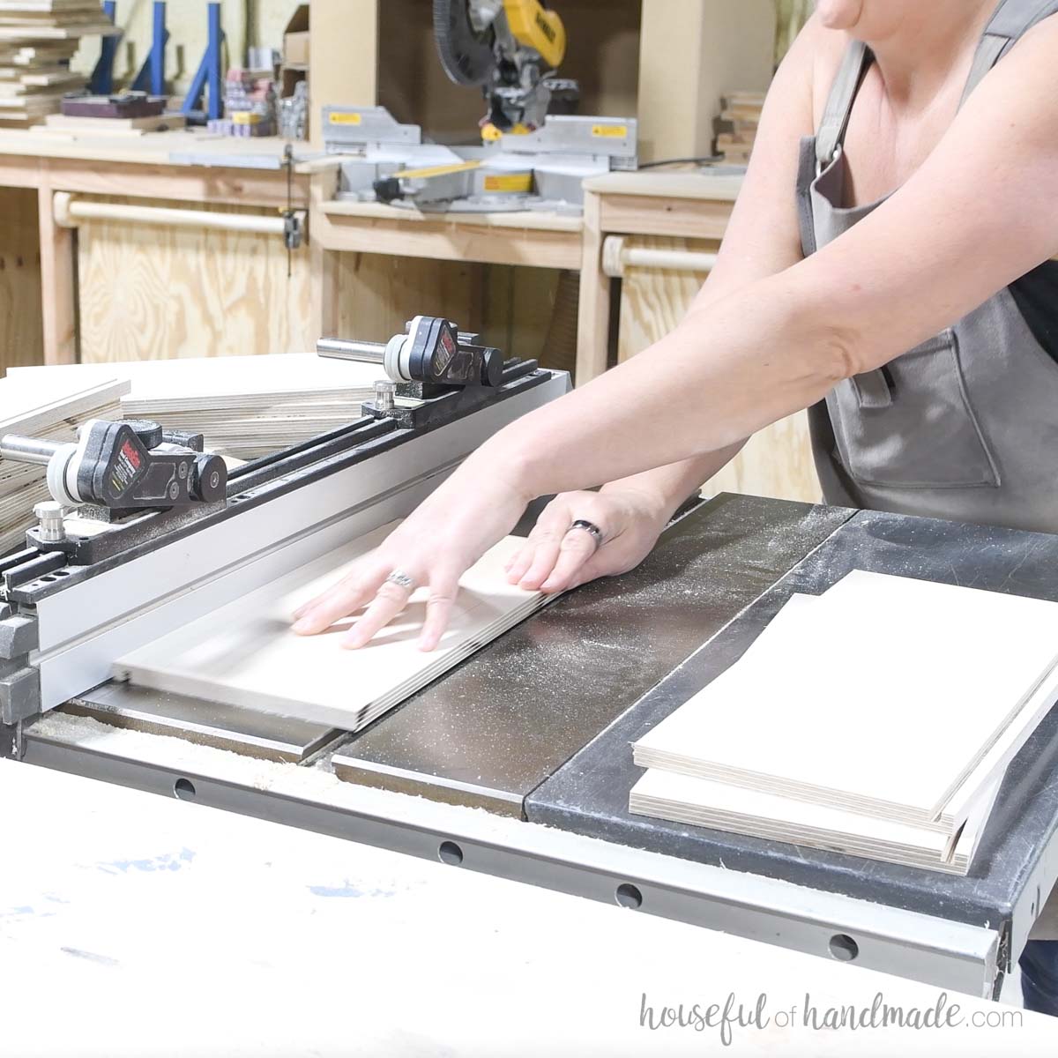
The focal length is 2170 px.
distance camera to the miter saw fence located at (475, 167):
363 centimeters
